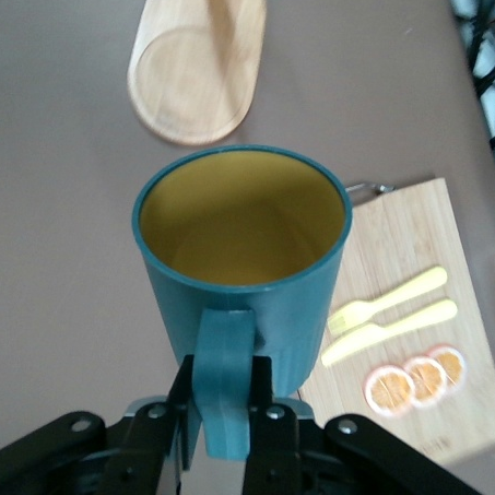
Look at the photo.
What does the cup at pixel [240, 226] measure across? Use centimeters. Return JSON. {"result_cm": 6.9}
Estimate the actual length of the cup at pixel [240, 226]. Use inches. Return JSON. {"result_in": 4.4}
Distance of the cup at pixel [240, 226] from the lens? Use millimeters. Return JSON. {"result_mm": 210}
